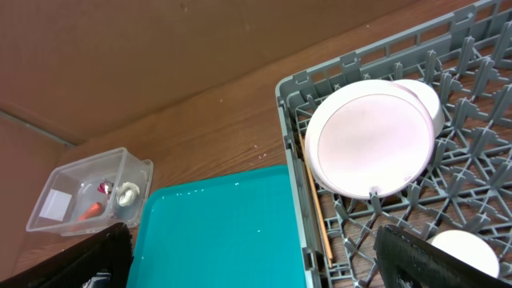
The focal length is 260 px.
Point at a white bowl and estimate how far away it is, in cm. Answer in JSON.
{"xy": [370, 137], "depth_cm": 36.2}
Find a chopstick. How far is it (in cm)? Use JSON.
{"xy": [328, 250], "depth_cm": 41.3}
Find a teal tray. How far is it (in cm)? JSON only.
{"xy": [218, 239], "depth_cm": 53.3}
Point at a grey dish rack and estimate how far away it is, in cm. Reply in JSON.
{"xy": [462, 73], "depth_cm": 45.8}
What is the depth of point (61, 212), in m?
0.761
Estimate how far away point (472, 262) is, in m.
0.255
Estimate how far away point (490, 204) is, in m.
0.368
